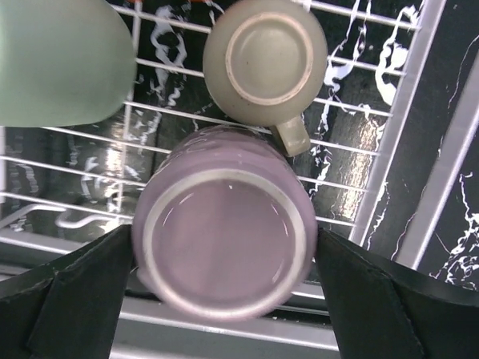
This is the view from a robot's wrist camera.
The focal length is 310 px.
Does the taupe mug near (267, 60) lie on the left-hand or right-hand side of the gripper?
Easy: right.
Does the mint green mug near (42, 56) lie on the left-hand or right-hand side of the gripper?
Easy: left.
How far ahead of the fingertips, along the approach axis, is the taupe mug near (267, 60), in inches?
It's 2.3 in.
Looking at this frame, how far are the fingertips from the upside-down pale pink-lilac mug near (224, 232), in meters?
My estimate: 0.020 m.
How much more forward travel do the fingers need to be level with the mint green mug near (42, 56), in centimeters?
2.6 cm along the approach axis.
